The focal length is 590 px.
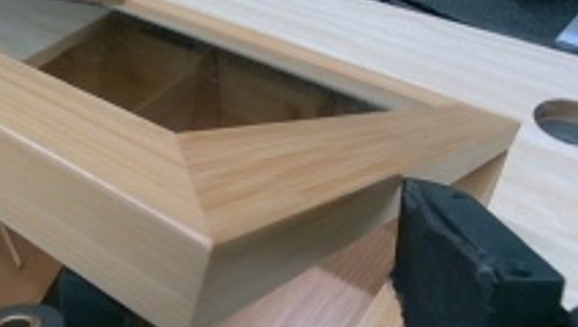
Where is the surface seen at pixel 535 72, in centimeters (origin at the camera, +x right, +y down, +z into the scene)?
(17.3, -6.4, 43.9)

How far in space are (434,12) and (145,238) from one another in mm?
1808

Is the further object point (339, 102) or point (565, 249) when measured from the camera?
point (565, 249)

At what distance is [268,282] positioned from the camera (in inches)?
3.23

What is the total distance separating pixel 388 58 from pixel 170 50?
0.621 ft

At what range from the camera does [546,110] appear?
41.5cm

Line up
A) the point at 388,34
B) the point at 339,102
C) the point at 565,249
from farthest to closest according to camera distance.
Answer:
the point at 388,34 > the point at 565,249 > the point at 339,102

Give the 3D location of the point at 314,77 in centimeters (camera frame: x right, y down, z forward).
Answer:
(1.1, -4.0, 28.3)

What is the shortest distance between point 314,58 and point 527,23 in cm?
161.6

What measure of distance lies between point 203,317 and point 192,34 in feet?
0.85

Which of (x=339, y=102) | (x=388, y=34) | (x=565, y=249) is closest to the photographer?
(x=339, y=102)

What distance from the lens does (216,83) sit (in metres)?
0.31

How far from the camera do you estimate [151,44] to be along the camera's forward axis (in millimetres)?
322

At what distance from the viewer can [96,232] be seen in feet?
0.24

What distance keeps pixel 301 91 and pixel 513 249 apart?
8.50 inches

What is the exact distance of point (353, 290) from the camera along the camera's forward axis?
287 mm

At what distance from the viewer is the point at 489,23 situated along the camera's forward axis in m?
1.73

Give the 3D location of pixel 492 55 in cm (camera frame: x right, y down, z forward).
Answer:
(14.8, -7.9, 45.5)

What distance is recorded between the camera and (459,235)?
0.268ft

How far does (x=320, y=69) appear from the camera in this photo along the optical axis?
0.28 meters

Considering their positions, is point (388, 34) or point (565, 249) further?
point (388, 34)

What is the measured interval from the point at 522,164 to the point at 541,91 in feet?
0.28
